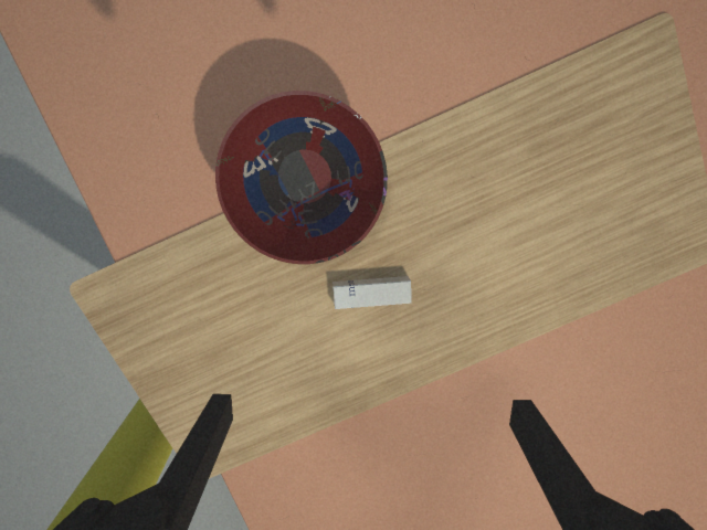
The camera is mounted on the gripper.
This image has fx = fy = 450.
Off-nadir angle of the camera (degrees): 15
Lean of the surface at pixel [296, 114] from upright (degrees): 35
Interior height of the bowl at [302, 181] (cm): 5
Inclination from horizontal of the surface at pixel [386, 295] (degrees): 0
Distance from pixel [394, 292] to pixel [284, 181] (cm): 13
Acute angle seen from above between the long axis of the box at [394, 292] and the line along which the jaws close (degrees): 4
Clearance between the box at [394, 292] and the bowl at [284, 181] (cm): 5
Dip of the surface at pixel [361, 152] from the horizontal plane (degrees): 56
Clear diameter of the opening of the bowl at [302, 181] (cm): 12
